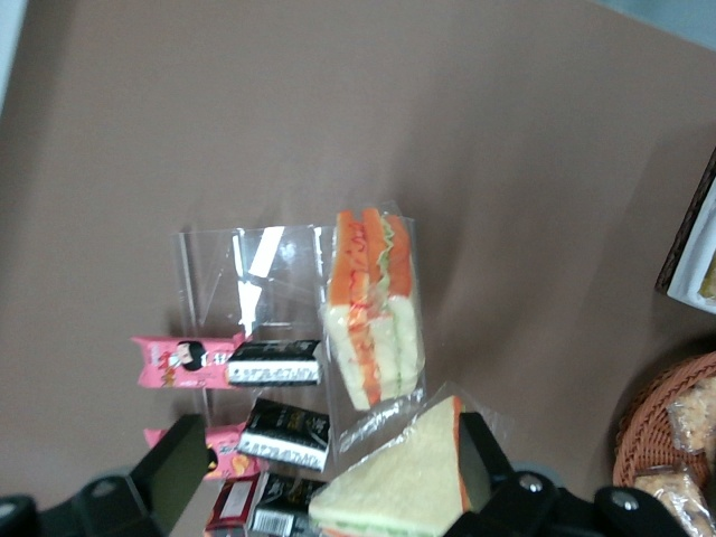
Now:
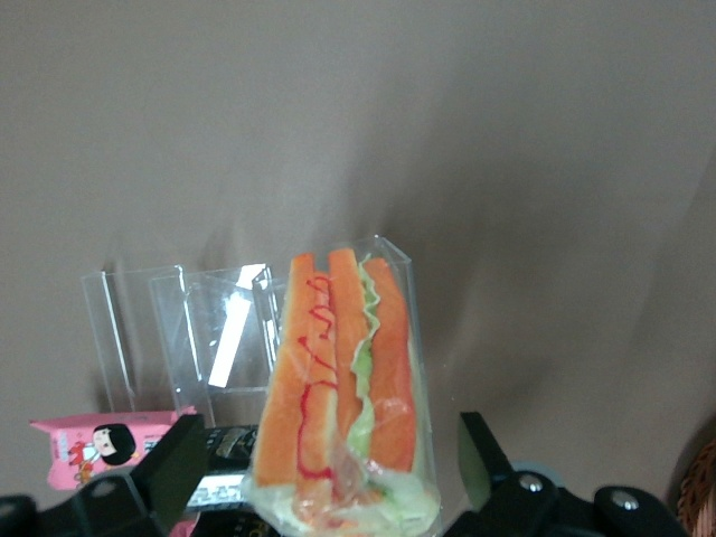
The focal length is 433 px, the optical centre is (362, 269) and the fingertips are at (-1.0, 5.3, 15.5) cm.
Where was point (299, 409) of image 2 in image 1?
[349, 278]
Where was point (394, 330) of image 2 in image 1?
[402, 247]
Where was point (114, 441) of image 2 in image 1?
[192, 353]
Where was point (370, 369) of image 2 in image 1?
[387, 264]
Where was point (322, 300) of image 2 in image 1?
[359, 234]
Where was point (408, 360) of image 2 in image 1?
[409, 262]
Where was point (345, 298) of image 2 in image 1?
[372, 233]
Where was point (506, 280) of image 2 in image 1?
[487, 250]
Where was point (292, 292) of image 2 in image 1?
[340, 229]
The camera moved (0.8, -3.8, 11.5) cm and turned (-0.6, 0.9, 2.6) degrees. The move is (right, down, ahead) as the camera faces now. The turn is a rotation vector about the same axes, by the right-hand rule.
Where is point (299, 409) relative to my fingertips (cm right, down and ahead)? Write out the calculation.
Same point in image 1: (349, 278)
Lens distortion: small
With the camera's turn undone = (349, 278) rotated by (0.6, -0.9, -2.6) degrees = (343, 274)
Parallax in y = 274 - 409 = -135 px
Pixels from centre = 274 - 269 = 5 px
Depth = (focal length * move down - pixels from centre * move ahead) / parallax = (433 * (-3.8) - 5 * 11.5) / (-135) = (-1645.4 - 57.5) / (-135) = -1702.9 / (-135) = 12.6 cm
Right of the camera = (x - centre x) * depth / focal length = (299 - 362) * 12.6 / 433 = -1.8 cm
Down from the camera = (y - centre y) * depth / focal length = (409 - 269) * 12.6 / 433 = 4.1 cm
From the fingertips = (right, down, depth) - fingertips = (-1.8, 4.1, 12.6) - (-1.0, 5.3, 15.5) = (-0.8, -1.2, -2.9) cm
Would closing now pinch that exact spot? maybe
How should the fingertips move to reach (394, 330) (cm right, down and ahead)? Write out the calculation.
Same point in image 1: (402, 247)
Lens distortion: small
With the camera's turn undone = (402, 247) rotated by (0.6, -0.9, -2.6) degrees = (394, 241)
Parallax in y = 241 - 330 = -89 px
Pixels from centre = 241 - 269 = -28 px
Depth = (focal length * move down - pixels from centre * move ahead) / parallax = (433 * (-3.8) - (-28) * 11.5) / (-89) = (-1645.4 - (-322)) / (-89) = -1323.4 / (-89) = 14.9 cm
Right of the camera = (x - centre x) * depth / focal length = (394 - 362) * 14.9 / 433 = 1.1 cm
Down from the camera = (y - centre y) * depth / focal length = (330 - 269) * 14.9 / 433 = 2.1 cm
From the fingertips = (right, down, depth) - fingertips = (1.1, 2.1, 14.9) - (-1.0, 5.3, 15.5) = (2.1, -3.2, -0.6) cm
Would closing now pinch that exact spot? no
